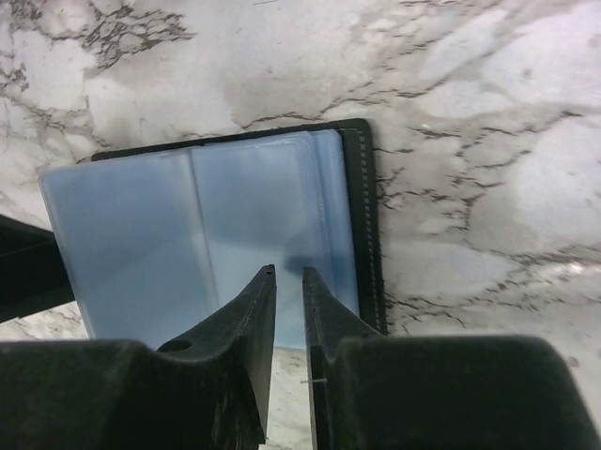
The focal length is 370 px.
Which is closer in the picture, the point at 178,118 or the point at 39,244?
the point at 39,244

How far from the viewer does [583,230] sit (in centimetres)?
12.3

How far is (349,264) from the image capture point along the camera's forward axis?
0.501 feet

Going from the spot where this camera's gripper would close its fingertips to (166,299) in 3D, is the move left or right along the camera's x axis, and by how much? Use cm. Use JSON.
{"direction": "left", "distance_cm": 6.0}

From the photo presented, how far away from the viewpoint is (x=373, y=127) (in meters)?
0.141

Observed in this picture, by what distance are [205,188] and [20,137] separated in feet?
0.510

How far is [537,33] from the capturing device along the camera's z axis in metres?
0.113

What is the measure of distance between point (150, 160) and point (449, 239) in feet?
0.427

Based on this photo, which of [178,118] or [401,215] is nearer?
[401,215]

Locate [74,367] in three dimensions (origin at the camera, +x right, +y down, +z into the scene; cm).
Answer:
(-2.0, 1.2, 3.2)

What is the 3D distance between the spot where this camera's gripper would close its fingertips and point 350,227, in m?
0.032

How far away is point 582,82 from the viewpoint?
0.367 feet

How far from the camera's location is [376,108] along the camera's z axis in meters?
0.138

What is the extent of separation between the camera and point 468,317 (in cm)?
14.7

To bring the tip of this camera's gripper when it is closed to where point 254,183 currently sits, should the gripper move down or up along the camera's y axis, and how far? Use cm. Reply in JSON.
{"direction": "up", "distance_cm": 3.8}

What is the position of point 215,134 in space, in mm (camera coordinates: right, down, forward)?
(-41, -43, 170)

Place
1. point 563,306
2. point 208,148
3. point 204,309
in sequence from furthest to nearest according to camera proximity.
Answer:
point 204,309
point 208,148
point 563,306

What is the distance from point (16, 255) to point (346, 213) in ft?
0.434

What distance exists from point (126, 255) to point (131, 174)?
0.037 metres

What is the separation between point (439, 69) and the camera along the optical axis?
126 mm

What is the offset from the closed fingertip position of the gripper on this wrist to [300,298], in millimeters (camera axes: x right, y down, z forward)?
(5, 12, 15)

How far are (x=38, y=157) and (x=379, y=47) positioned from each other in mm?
217

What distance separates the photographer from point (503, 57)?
0.387 feet

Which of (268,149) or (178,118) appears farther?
(178,118)

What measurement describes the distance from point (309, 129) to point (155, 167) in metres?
0.071

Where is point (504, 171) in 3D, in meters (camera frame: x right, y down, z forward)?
(0.070, -0.020, 0.127)

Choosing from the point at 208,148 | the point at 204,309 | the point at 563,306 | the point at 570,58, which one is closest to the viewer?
the point at 570,58
